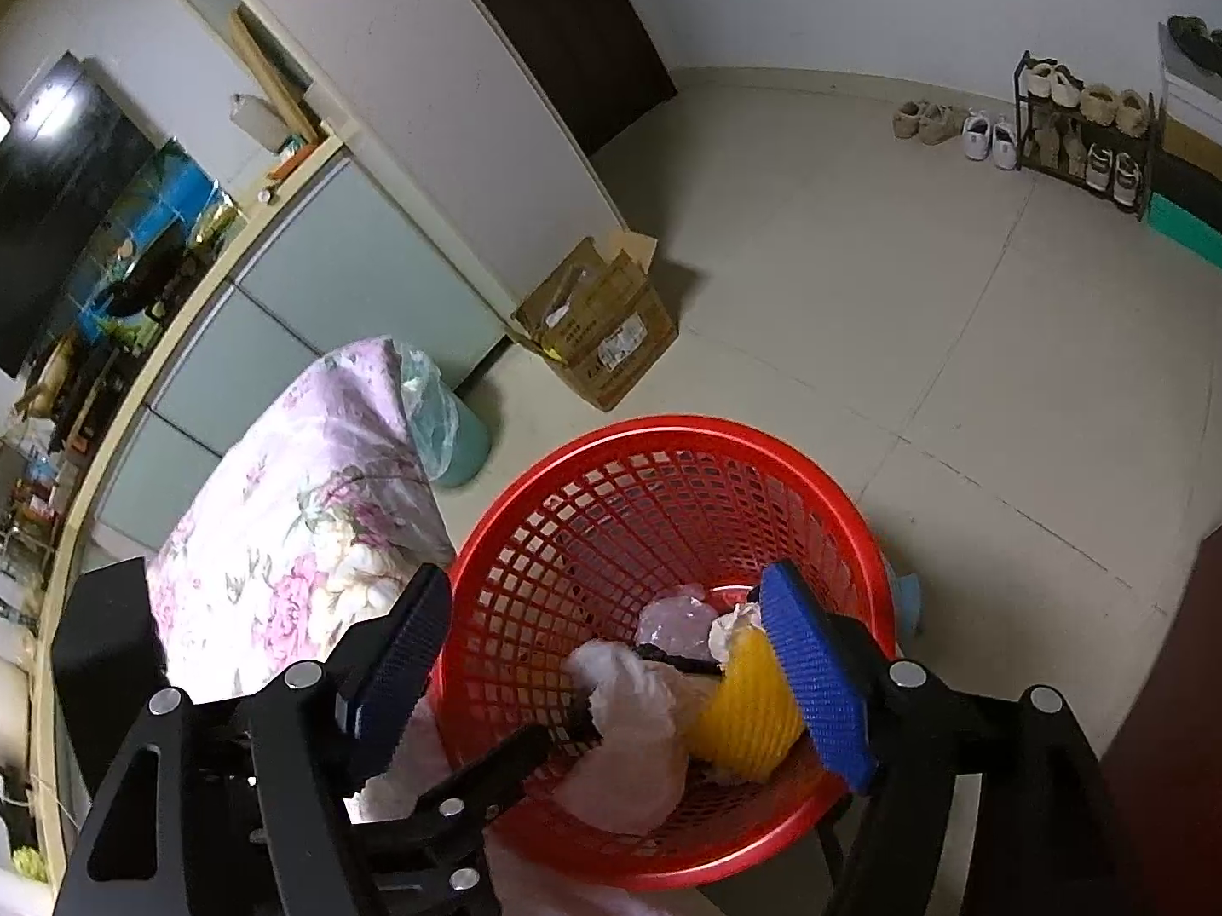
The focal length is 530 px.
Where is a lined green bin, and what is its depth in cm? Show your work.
Location: (448, 425)
Edges: (417, 349), (467, 482)
Span in the image = √((467 − 417)² + (482 − 349)²) = 142 px
Physical span ≈ 34.3 cm
Distance from the camera = focal length × physical span / span in the image = 530 × 34.3 / 142 = 128.0 cm
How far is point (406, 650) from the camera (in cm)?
8.9
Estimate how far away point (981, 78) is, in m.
0.978
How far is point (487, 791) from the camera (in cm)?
12.5
